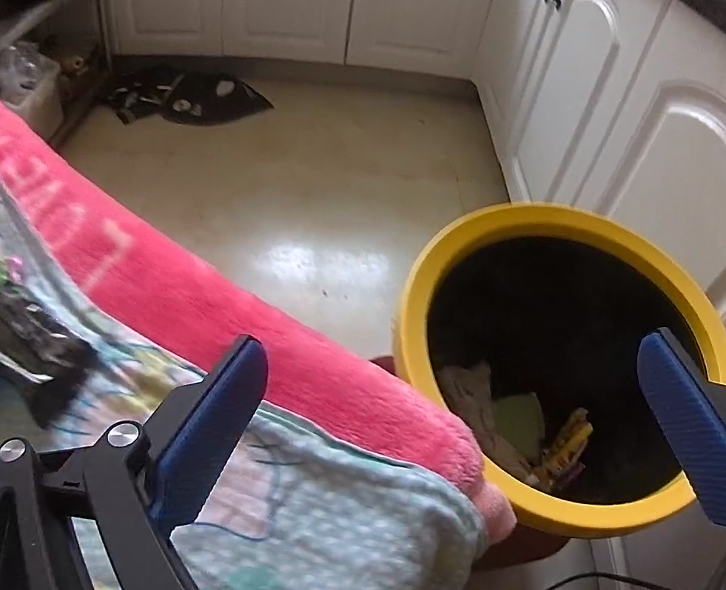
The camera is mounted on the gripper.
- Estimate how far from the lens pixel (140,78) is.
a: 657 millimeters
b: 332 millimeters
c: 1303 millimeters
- c
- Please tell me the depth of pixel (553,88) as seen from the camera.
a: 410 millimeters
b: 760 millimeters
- b
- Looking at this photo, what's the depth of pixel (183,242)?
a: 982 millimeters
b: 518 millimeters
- a
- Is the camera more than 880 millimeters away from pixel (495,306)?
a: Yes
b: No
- b
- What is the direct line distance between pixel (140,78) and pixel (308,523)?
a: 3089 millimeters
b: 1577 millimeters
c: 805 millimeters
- b
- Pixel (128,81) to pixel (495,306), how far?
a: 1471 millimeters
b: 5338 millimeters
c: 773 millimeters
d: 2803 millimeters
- a
